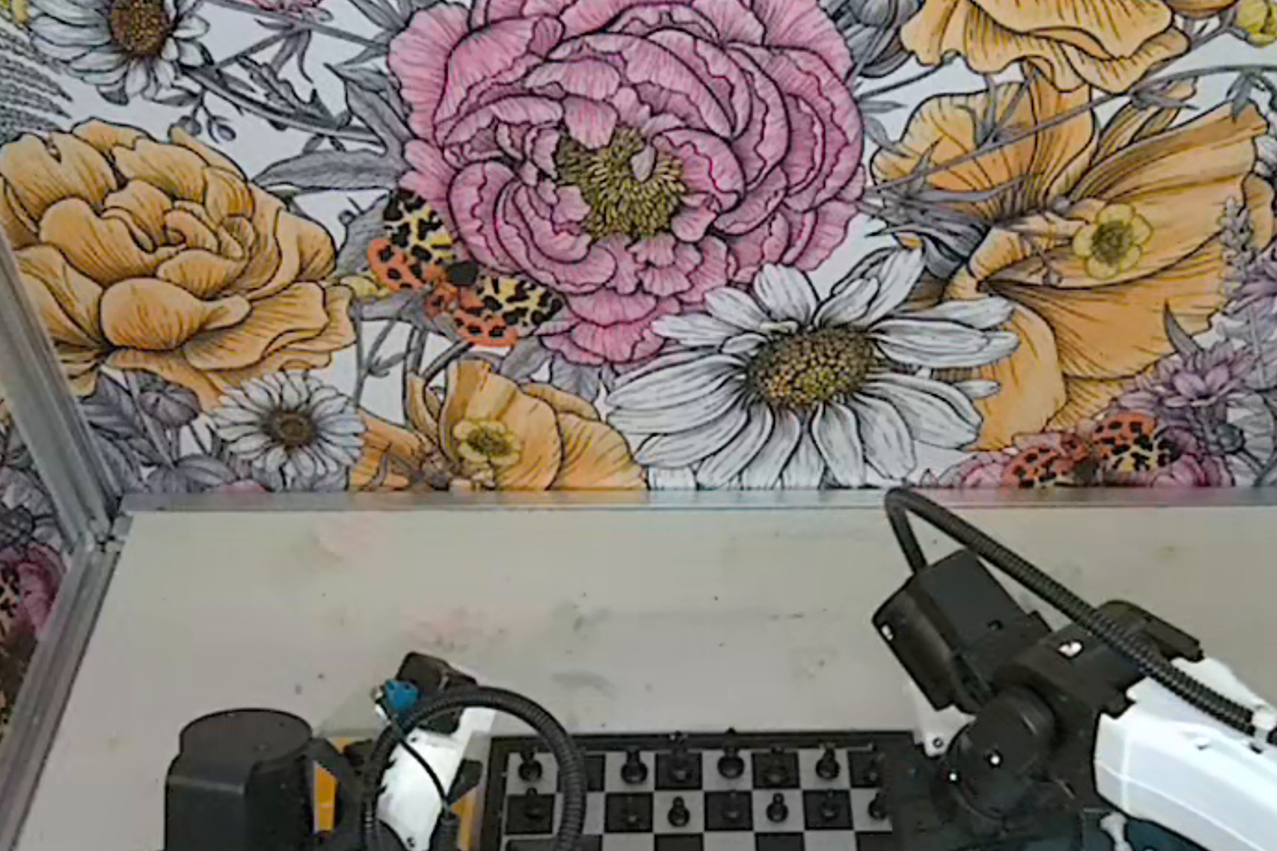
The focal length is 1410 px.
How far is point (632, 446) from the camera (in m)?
1.243
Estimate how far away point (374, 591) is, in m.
1.175
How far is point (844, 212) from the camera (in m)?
1.057
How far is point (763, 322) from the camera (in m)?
1.132
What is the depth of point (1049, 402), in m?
1.207
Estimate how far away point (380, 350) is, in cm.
115.8
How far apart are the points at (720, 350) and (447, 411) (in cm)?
24.3
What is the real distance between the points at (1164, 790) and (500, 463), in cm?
79.1
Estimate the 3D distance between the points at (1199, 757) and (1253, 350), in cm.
70.2
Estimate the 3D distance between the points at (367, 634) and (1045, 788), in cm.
63.7
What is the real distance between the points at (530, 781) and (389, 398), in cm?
37.4
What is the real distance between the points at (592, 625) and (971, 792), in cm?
48.2
